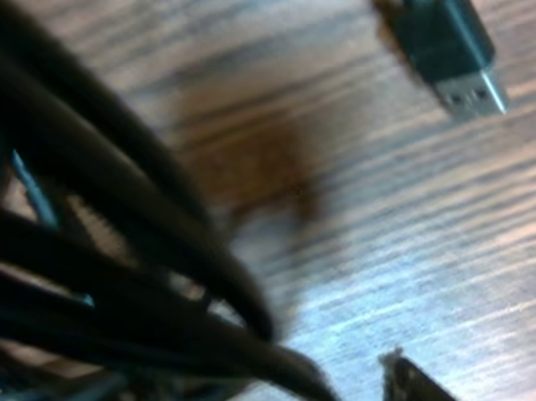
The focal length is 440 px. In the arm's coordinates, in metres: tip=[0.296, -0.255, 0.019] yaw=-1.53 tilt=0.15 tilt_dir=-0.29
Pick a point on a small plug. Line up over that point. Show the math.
Small plug: pixel (444, 40)
Going straight down, the gripper lands at: (278, 315)
Offset right in the image ≈ 0.031 m
Offset up in the image ≈ 0.070 m
Image right, in the arm's axes = (cos(yaw), sin(yaw)) = (cos(-1.53), sin(-1.53)) = (0.041, -0.999)
Image up, in the arm's axes = (-sin(yaw), cos(yaw)) = (0.999, 0.041)
Move = offset right × image right + offset up × image up = 0.031 × (0.041, -0.999) + 0.070 × (0.999, 0.041) = (0.071, -0.028) m
Target = tip + move = (0.296, -0.255) + (0.071, -0.028) = (0.367, -0.283) m
Distance to move = √(0.071² + (-0.028)²) = 0.076 m
Already lined up (within 0.02 m)? 0.076 ≥ 0.02, so no
